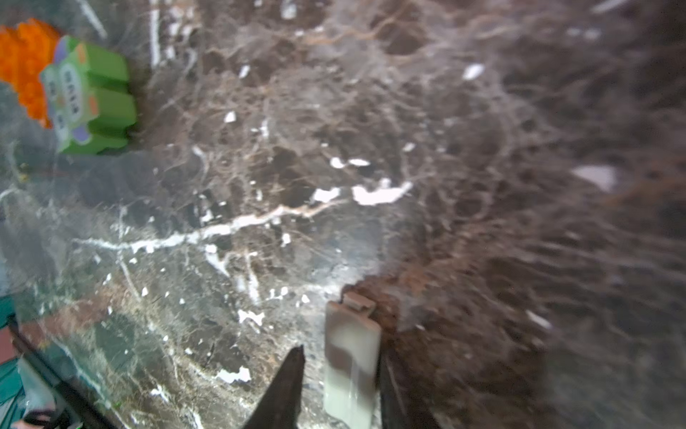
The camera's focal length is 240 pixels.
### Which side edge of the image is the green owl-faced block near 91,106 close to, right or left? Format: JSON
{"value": "left"}

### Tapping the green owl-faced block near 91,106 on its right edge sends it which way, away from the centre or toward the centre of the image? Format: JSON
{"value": "away from the centre"}

